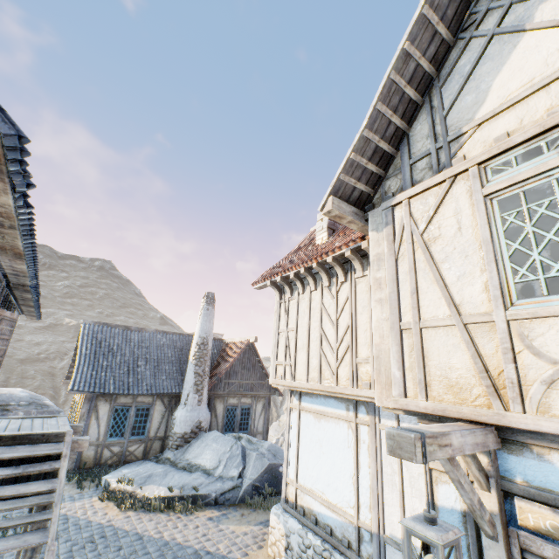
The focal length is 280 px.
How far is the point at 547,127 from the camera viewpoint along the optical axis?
2854 millimetres

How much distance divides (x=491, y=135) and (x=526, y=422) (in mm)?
3313

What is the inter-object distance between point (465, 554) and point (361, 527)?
331 cm

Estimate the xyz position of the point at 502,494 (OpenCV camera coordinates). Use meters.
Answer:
(2.14, 2.06, 2.68)

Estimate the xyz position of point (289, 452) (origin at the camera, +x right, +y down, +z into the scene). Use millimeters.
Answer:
(271, 4681, 7547)

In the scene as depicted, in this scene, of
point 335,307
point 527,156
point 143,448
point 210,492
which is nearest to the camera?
point 527,156

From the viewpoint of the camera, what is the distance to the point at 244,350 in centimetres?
1541

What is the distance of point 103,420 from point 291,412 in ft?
29.3

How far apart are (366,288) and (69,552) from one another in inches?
363

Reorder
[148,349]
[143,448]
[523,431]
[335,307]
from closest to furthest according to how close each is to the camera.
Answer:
[523,431]
[335,307]
[143,448]
[148,349]

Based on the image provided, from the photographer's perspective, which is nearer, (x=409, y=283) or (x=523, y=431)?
(x=523, y=431)

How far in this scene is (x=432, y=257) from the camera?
11.8ft

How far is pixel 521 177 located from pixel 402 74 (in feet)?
8.21

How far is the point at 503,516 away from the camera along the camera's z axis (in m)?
2.60

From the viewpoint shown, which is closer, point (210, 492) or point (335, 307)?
point (335, 307)

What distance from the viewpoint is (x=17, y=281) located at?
612 cm

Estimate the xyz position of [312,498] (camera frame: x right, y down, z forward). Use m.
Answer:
(0.77, 5.14, 6.56)

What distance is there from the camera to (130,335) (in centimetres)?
1455

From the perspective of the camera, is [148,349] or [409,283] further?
[148,349]

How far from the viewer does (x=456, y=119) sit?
4008 millimetres

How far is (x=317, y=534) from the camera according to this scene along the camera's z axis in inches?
242

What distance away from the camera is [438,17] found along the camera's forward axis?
405cm

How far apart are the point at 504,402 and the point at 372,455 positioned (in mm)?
3659
